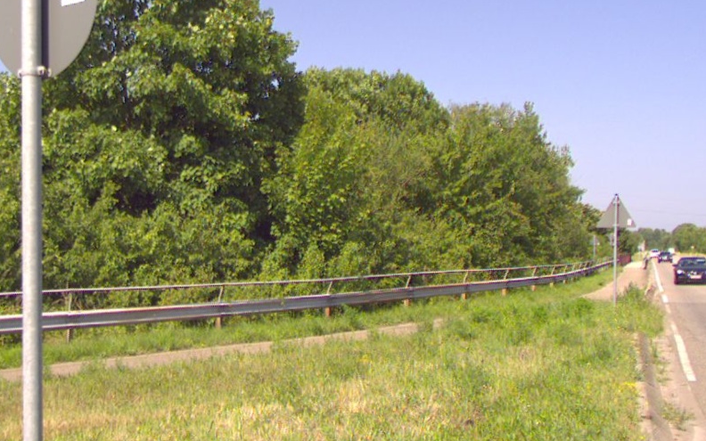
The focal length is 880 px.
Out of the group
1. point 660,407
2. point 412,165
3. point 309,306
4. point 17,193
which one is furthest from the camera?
point 412,165

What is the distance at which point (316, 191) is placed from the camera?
81.4ft

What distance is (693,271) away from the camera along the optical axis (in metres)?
50.8

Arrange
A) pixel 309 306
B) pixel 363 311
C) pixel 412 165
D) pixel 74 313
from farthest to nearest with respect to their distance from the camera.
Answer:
pixel 412 165
pixel 363 311
pixel 309 306
pixel 74 313

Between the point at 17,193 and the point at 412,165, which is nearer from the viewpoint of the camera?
the point at 17,193

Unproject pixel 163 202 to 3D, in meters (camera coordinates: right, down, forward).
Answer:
(-4.74, -0.45, 21.98)

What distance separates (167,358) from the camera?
48.2 feet

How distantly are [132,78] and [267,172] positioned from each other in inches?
189

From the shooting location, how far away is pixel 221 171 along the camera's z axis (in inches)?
918

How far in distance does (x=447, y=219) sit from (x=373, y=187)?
370 cm

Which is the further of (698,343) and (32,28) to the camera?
(698,343)

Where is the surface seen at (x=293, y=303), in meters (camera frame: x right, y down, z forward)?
(-1.37, 1.83, 20.64)

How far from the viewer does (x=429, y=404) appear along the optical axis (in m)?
8.22

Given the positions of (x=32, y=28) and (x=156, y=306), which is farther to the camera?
(x=156, y=306)

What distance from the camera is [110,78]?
2283 cm

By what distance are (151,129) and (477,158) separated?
14298 mm

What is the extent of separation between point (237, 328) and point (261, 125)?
8.96m

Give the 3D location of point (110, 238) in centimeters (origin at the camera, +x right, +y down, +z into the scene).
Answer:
(-511, 35, 1831)

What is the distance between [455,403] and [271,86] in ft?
71.8

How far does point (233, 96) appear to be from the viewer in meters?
23.7

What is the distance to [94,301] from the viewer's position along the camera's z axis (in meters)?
17.8

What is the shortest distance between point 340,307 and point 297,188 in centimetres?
320

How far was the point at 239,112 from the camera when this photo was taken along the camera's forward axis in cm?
2845
